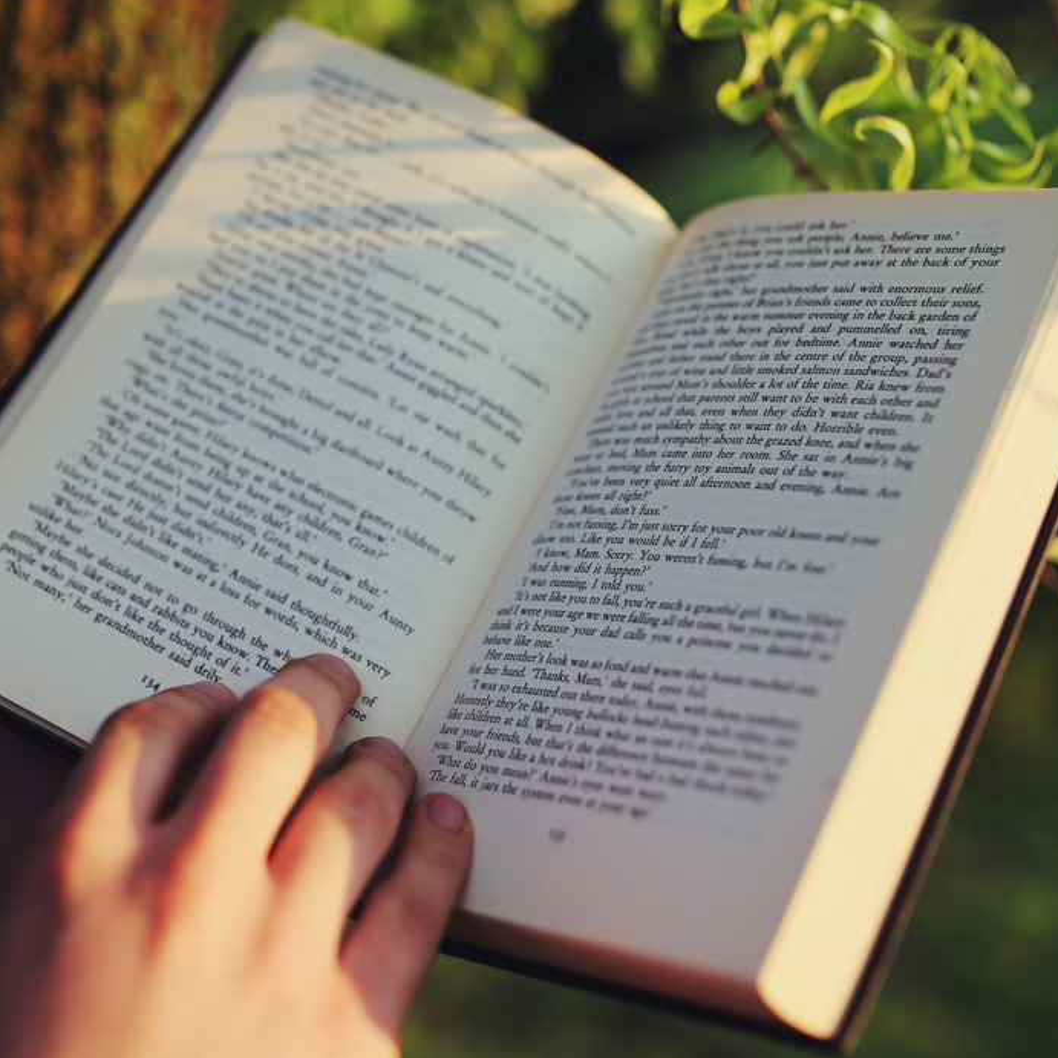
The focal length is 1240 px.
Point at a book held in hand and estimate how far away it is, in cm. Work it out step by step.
Position in the image: (548, 507)
Endpoints: (3, 406), (1023, 599)
Span in the image = √((1023 − 3)² + (599 − 406)²) = 1038 px
True span ≈ 25.5 cm
Distance from the camera = focal length × true span ÷ span in the image = 1240 × 25.5 ÷ 1038 = 30.5 cm
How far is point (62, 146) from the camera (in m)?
0.410
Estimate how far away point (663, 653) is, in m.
0.280
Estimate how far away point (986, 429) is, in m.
0.273
